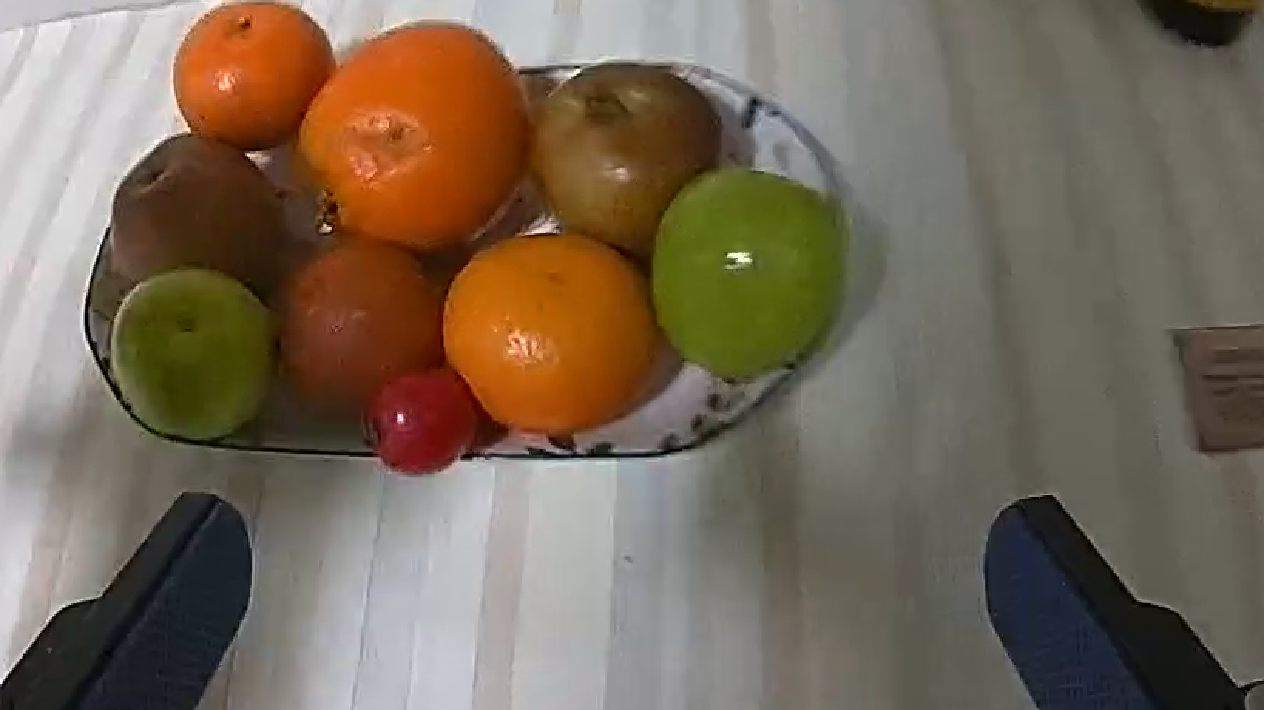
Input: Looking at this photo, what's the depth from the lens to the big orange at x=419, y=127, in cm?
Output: Roughly 29.2 centimetres from the viewpoint.
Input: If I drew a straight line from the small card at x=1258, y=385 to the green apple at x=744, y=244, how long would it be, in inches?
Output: Just about 8.0 inches.
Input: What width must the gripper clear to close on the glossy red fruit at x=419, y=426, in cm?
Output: Close to 3.1 centimetres.
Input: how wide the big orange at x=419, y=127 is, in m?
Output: 0.072 metres, roughly.
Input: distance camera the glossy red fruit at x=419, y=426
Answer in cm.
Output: It's 25.8 centimetres away.
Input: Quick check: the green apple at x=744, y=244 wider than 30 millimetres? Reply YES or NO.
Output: YES
